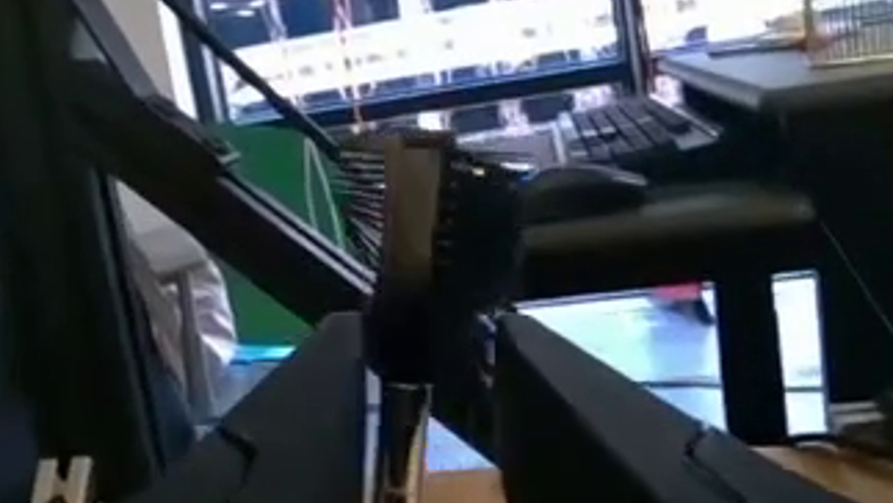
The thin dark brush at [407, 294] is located 1.0 centimeters from the end effector's fingertips.
